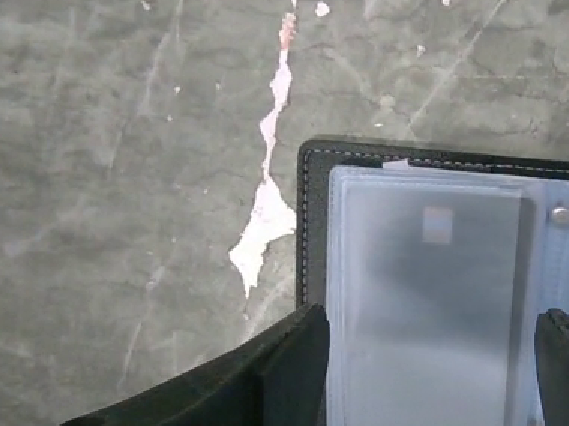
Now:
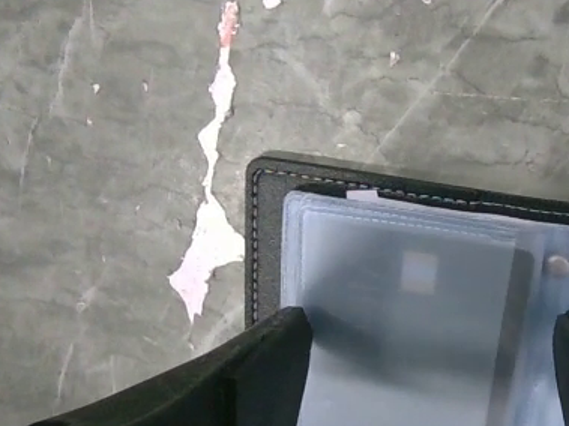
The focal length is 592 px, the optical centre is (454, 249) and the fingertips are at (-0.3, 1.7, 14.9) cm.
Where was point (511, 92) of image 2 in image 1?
[516, 72]
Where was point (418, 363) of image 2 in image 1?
[441, 312]
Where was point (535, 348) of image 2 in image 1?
[544, 293]
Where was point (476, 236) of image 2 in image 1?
[488, 189]
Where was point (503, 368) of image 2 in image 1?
[517, 312]
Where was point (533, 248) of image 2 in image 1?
[536, 196]
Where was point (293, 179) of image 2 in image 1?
[338, 155]
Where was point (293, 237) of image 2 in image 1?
[336, 206]
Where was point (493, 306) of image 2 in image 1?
[505, 253]
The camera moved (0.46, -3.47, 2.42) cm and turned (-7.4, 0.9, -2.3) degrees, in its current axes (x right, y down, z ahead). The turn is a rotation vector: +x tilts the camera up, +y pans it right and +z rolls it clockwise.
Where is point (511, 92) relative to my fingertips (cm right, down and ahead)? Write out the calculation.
In image 1: (516, 72)
Lens distortion: small
With the camera's turn undone = (516, 72) rotated by (7.4, -0.9, 2.3) degrees = (518, -12)
Parallax in y = -12 - 92 = -104 px
Pixels from centre = -12 - 249 = -261 px
Depth = (focal length * move down - pixels from centre * move ahead) / parallax = (592 * (-3.47) - (-261) * 2.42) / (-104) = (-2054.24 - (-631.62)) / (-104) = -1422.62 / (-104) = 13.7 cm
Right of the camera = (x - centre x) * depth / focal length = (511 - 454) * 13.7 / 592 = 1.3 cm
Down from the camera = (y - centre y) * depth / focal length = (92 - 249) * 13.7 / 592 = -3.6 cm
From the fingertips = (right, down, depth) - fingertips = (1.3, -3.6, 13.7) - (-0.3, 1.7, 14.9) = (1.6, -5.3, -1.2) cm
If I closed now, would that point be between the fingertips? no
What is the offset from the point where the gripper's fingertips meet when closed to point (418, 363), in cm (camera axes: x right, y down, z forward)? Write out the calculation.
In image 1: (441, 312)
Lens distortion: small
With the camera's turn undone = (441, 312) rotated by (7.4, -0.9, 2.3) degrees = (431, 235)
Parallax in y = 235 - 363 = -128 px
Pixels from centre = 235 - 249 = -14 px
Depth = (focal length * move down - pixels from centre * move ahead) / parallax = (592 * (-3.47) - (-14) * 2.42) / (-128) = (-2054.24 - (-33.88)) / (-128) = -2020.36 / (-128) = 15.8 cm
Right of the camera = (x - centre x) * depth / focal length = (418 - 454) * 15.8 / 592 = -1.0 cm
Down from the camera = (y - centre y) * depth / focal length = (363 - 249) * 15.8 / 592 = 3.0 cm
From the fingertips = (right, down, depth) - fingertips = (-1.0, 3.0, 15.8) - (-0.3, 1.7, 14.9) = (-0.7, 1.3, 0.9) cm
If I closed now, would that point be between the fingertips? maybe
